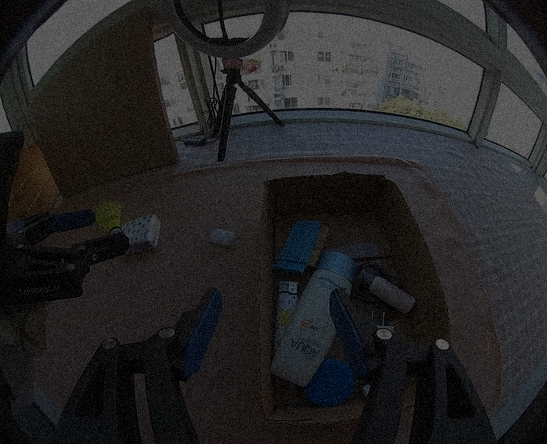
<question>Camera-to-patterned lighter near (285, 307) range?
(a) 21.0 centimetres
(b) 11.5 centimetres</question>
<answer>(a)</answer>
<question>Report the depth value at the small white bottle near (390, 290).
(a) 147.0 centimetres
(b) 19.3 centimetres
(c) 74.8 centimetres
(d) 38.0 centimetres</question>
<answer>(b)</answer>
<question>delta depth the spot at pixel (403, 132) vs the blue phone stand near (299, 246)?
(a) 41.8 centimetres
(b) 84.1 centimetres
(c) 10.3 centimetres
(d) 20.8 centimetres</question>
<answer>(d)</answer>
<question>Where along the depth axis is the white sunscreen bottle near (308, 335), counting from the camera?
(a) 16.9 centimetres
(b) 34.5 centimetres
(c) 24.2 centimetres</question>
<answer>(a)</answer>
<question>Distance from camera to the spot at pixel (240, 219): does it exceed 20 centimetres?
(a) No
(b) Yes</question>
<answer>(b)</answer>
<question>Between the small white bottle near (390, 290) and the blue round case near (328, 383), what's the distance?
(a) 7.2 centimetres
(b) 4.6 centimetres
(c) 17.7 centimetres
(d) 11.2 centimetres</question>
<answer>(d)</answer>
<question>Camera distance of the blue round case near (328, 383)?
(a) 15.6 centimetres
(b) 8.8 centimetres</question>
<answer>(a)</answer>
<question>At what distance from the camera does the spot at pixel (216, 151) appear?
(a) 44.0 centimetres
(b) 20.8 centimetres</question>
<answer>(a)</answer>
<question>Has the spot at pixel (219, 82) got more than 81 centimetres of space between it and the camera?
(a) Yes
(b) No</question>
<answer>(b)</answer>
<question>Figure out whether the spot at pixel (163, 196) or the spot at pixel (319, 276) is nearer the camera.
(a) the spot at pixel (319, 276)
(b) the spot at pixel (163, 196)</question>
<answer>(a)</answer>
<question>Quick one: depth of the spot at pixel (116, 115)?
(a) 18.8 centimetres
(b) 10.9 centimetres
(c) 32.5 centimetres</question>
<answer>(c)</answer>
